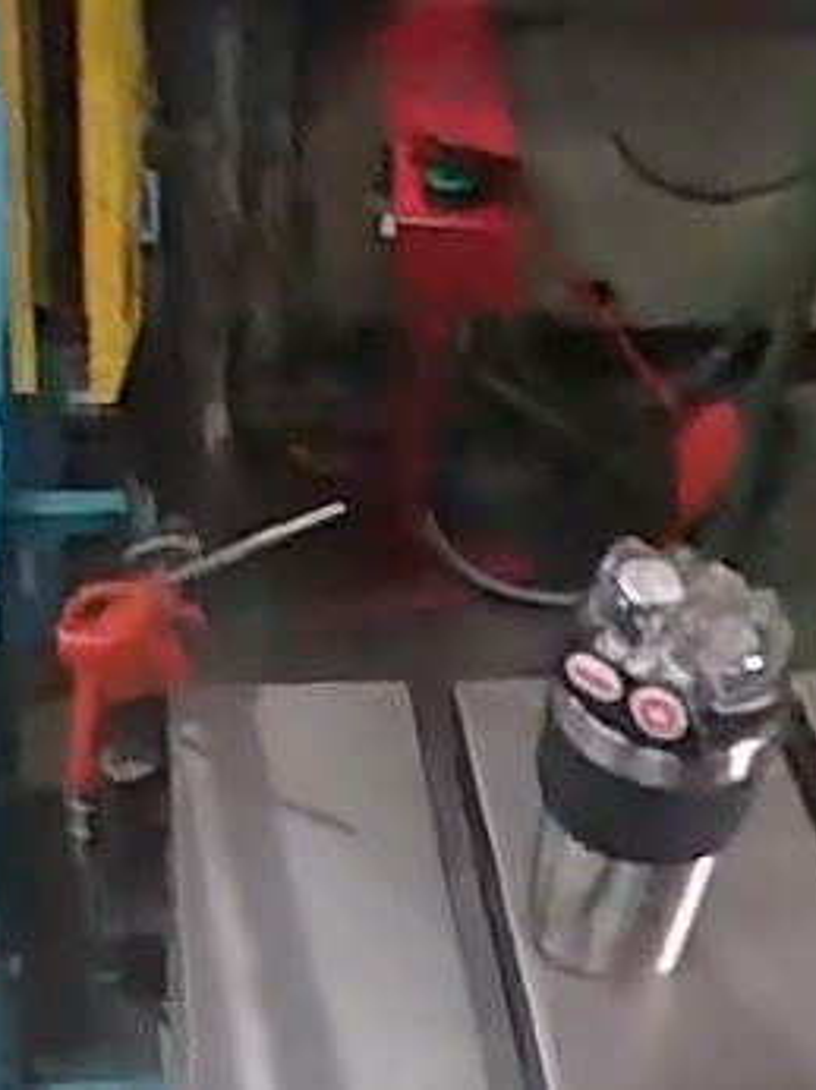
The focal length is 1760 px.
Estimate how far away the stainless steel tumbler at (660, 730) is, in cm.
67.6
